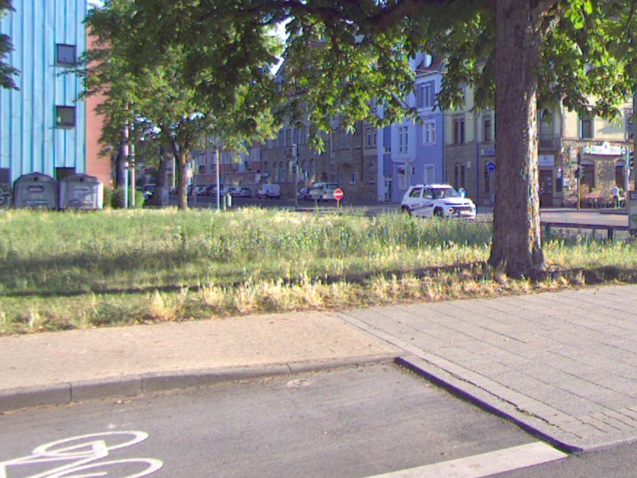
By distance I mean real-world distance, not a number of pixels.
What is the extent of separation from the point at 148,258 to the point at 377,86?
5.48 metres

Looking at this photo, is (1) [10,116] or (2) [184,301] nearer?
(2) [184,301]

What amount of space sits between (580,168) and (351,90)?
45607mm

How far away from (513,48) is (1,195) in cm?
2641

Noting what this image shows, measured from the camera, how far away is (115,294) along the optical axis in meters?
8.51

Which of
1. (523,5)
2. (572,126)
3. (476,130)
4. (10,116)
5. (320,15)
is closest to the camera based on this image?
(523,5)

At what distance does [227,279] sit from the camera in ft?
30.5

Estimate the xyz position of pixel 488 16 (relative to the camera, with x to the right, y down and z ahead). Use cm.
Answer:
(232, -293, 1026)

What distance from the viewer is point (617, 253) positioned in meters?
10.5

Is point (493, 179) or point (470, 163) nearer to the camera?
point (493, 179)

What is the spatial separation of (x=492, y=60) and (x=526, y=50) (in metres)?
0.45

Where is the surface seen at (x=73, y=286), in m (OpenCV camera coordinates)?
(-2.54, 0.46, 9.02)

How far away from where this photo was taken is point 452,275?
362 inches

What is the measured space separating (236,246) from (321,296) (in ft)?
15.2

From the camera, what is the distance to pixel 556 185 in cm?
5538

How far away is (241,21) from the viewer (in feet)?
46.0

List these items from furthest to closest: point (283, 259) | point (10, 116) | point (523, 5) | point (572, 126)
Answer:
1. point (572, 126)
2. point (10, 116)
3. point (283, 259)
4. point (523, 5)

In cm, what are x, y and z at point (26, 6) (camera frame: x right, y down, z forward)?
(-1523, -1200, 4431)

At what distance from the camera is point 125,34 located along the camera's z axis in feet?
43.4

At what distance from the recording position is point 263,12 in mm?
13461

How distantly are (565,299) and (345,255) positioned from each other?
4.03m

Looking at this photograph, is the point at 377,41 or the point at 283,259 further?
the point at 377,41

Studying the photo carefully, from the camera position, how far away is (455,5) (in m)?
10.1
